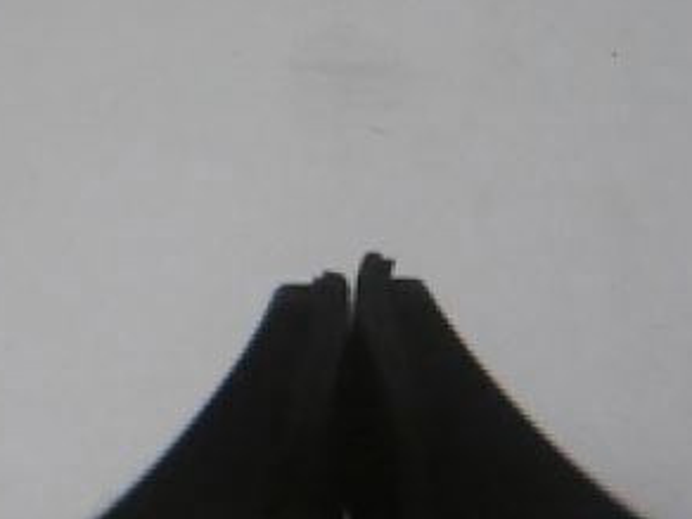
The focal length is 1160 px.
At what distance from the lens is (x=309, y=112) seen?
36.1cm

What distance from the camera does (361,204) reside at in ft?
1.162

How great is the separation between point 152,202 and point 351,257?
0.062 m

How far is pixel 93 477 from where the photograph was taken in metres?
0.330

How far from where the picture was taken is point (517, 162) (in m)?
0.361

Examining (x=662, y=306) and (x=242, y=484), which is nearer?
(x=242, y=484)

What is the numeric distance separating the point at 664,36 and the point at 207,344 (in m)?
0.177

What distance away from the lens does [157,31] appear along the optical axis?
36.5 cm

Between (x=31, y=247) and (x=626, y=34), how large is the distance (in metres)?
0.199

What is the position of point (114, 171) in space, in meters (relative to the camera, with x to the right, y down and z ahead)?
(-0.070, -0.026, 0.352)

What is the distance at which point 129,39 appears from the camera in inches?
14.33

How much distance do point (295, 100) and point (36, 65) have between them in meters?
0.082

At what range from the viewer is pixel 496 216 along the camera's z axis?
0.356m

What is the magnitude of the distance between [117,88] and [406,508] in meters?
0.295

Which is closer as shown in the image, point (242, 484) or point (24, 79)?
point (242, 484)

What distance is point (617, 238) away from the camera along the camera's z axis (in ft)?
1.168

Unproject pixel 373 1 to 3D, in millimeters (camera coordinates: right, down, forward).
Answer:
(9, -84, 373)

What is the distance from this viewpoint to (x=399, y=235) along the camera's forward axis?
1.158ft

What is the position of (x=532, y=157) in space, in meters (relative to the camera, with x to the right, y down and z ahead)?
(0.058, -0.032, 0.362)

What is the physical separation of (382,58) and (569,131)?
0.064m
